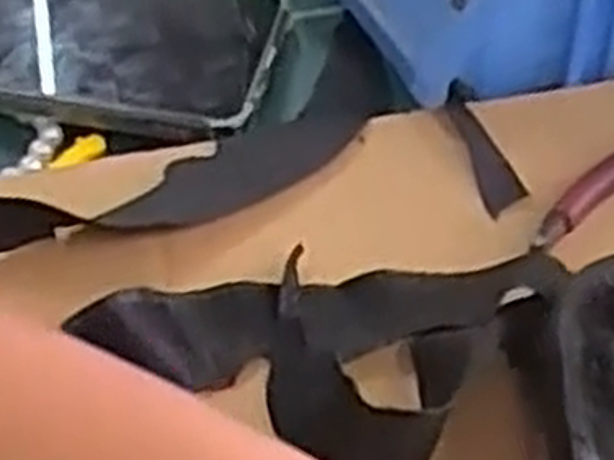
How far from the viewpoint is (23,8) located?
0.430m

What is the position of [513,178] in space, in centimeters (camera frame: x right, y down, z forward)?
(6.1, -1.5, 38.1)

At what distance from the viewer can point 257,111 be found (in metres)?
0.402

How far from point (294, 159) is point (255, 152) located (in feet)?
0.040

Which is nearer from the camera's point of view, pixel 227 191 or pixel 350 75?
pixel 227 191

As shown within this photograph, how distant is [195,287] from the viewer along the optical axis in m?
0.355

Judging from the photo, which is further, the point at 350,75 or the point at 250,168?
the point at 350,75

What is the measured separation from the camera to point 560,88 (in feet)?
1.343

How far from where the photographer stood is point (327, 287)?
1.169ft

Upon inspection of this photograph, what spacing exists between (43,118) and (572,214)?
0.165 metres

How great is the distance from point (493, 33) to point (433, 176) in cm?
4.8

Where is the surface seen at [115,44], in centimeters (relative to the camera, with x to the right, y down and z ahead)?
(-6.3, -6.1, 42.2)

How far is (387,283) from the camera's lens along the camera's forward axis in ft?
1.155

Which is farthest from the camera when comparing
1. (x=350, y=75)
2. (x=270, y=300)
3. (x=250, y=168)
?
(x=350, y=75)

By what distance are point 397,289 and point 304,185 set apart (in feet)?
0.163

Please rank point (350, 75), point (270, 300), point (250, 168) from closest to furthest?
1. point (270, 300)
2. point (250, 168)
3. point (350, 75)

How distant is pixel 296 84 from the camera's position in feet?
1.393

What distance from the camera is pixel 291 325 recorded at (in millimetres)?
344

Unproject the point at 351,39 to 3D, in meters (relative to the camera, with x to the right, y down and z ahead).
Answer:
(0.015, -0.065, 0.438)

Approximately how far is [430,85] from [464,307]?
0.282 ft

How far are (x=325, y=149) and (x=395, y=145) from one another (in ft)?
0.072

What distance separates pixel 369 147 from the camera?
392mm
